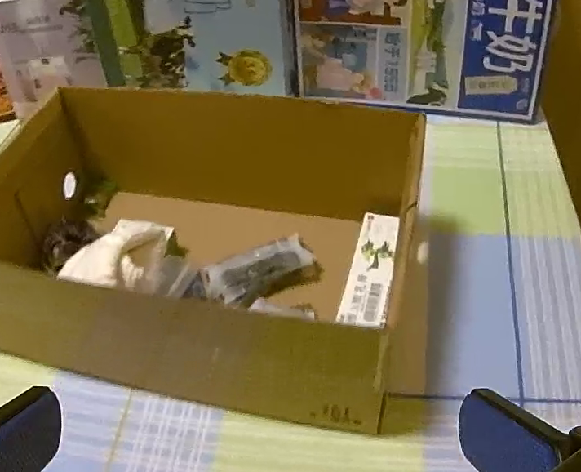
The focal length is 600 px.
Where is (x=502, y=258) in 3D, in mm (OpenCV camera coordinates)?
(190, 20, 525)

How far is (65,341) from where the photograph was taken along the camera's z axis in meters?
0.423

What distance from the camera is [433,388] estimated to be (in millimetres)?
440

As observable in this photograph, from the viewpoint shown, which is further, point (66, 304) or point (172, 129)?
point (172, 129)

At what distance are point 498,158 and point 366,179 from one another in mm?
190

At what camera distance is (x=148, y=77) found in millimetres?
649

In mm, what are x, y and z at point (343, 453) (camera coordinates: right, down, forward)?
(38, 151, 407)

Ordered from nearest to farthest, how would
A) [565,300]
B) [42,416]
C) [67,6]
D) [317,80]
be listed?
1. [42,416]
2. [565,300]
3. [67,6]
4. [317,80]

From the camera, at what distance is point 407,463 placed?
0.399 m

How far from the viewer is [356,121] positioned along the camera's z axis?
477mm

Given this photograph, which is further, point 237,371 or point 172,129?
point 172,129

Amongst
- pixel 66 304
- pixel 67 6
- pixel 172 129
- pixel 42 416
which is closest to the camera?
pixel 42 416

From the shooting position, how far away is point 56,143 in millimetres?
533

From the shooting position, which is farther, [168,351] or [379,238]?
[379,238]

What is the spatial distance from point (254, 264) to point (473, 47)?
1.104 ft

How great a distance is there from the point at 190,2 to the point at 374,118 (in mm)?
245

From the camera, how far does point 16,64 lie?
0.639 meters

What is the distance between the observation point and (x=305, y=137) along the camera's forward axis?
50.2cm

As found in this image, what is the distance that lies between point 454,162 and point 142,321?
38.5 cm

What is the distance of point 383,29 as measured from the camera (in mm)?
619

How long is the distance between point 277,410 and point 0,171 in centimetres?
29.3

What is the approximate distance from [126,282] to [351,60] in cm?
36.8

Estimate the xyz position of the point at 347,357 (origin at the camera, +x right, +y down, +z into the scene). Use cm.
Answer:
(3.3, 7.0, 34.6)
